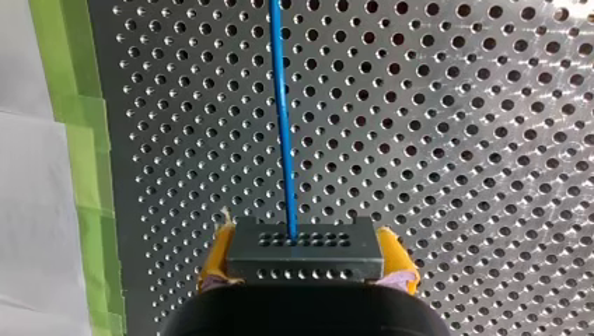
- Need to know if the perforated table at (x=456, y=140) is further from the camera than the surface at (x=90, y=234).
[A] Yes [B] No
- B
- Find the depth of the surface at (x=370, y=213).
[A] 56.5 inches [B] 27.9 inches [C] 13.8 inches
- C
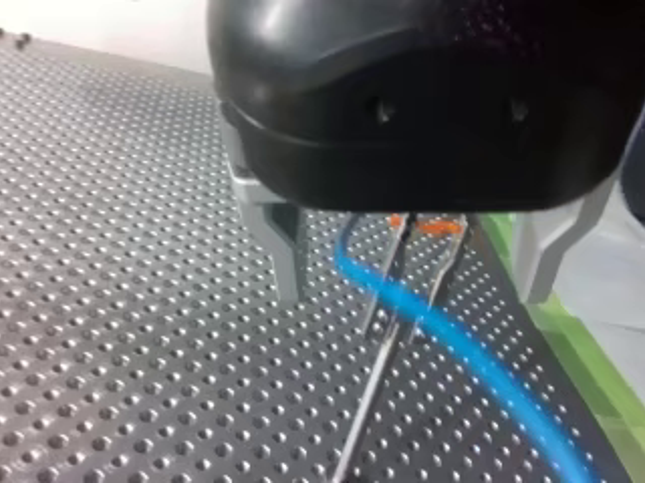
- Need to know if the surface at (x=218, y=335) is further from the camera than the surface at (x=621, y=220).
[A] No [B] Yes
- A
- Find the depth of the surface at (x=15, y=423).
[A] 5.4 inches [B] 8.1 inches [C] 12.3 inches
- C
